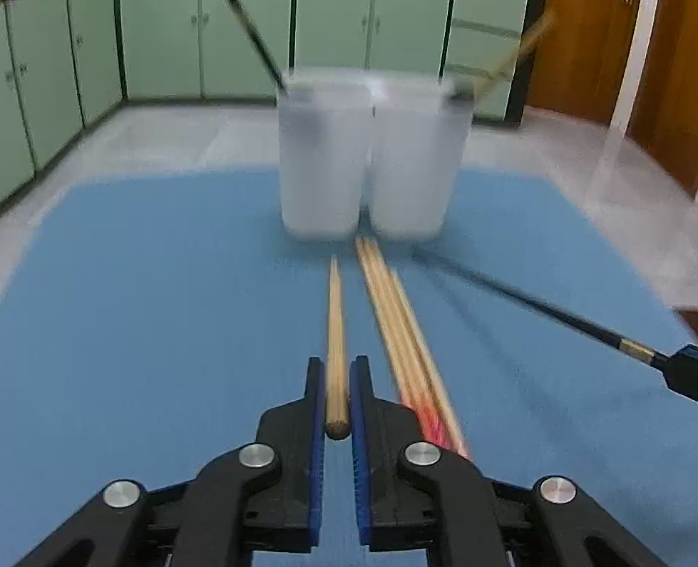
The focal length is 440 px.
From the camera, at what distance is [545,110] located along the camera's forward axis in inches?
98.09

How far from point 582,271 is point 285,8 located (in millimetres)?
1920

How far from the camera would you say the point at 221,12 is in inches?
67.89

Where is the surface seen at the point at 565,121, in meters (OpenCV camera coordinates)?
(1.387, -1.006, 2.400)

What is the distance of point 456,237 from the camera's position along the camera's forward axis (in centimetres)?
38.4

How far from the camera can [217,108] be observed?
78.91 inches

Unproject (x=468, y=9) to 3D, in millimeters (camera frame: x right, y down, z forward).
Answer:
(569, -1255, 1680)

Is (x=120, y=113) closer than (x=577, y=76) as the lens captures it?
Yes

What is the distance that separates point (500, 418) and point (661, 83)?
297.6 centimetres

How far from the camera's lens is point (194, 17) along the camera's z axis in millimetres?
1732

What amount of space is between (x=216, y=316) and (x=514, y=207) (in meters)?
0.322

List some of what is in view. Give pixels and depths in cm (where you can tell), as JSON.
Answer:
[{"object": "black chopstick", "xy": [536, 304]}, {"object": "blue table", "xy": [108, 343], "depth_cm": 25.8}, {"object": "plain wooden chopstick", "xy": [334, 322]}]

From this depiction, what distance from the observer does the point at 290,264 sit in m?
0.336

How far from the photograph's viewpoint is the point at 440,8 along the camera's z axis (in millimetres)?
1688

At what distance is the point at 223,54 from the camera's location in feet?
6.134

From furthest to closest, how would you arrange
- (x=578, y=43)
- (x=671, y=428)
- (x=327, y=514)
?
(x=578, y=43) > (x=671, y=428) > (x=327, y=514)

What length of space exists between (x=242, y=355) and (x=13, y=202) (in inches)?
61.96

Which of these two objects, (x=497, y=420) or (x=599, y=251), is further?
(x=599, y=251)
